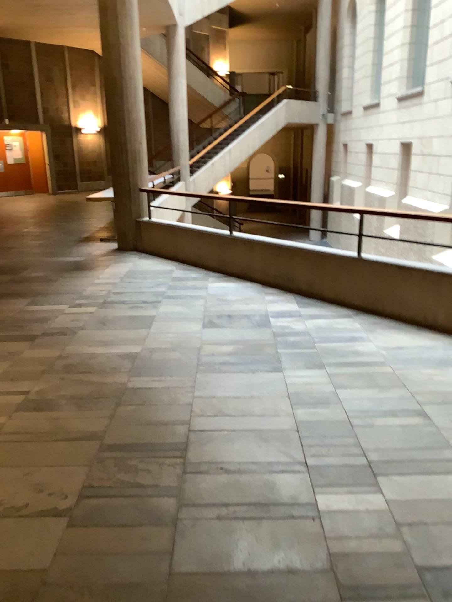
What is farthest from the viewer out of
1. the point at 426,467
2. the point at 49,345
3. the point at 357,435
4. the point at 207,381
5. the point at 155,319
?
the point at 155,319

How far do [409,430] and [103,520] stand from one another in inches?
65.2

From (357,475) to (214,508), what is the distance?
707 mm

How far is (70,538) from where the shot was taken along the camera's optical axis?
2.00 metres

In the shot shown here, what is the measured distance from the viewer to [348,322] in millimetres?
4398

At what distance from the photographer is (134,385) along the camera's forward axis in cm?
329

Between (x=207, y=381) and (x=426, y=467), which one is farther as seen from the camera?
(x=207, y=381)

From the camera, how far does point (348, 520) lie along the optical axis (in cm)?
208

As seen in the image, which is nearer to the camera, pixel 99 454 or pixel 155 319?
pixel 99 454

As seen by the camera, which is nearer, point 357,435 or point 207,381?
point 357,435

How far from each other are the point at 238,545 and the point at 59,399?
1632 millimetres

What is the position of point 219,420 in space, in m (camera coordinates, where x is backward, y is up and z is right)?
(-2.84, -0.69, -0.05)

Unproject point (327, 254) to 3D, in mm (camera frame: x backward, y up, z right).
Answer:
(-4863, 441, 977)

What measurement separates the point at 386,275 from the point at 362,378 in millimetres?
1418

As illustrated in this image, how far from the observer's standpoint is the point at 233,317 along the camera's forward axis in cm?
455

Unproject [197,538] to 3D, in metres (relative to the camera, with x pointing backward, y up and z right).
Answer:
(-1.99, -0.95, -0.12)

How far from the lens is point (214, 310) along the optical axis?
475 cm

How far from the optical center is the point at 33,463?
2.47 meters

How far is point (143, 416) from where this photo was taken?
2.90 metres

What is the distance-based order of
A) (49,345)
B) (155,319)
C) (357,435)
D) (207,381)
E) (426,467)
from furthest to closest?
(155,319) → (49,345) → (207,381) → (357,435) → (426,467)

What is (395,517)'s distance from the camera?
2.09 meters

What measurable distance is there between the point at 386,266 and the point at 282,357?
1445mm

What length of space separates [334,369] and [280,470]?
124cm
